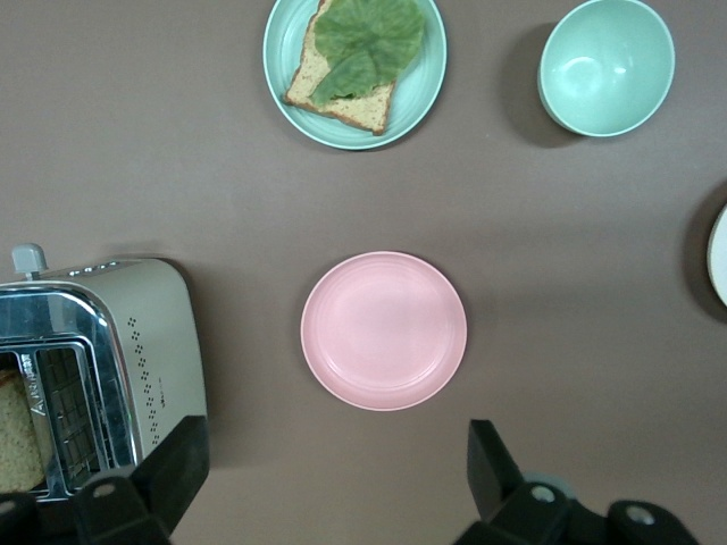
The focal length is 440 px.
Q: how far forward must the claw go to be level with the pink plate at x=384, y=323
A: 38.1cm
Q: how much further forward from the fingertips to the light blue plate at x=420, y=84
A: 35.0cm
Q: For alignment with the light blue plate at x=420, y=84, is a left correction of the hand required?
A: No
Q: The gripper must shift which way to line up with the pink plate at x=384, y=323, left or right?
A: Right
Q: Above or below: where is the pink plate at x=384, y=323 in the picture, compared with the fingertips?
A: Above
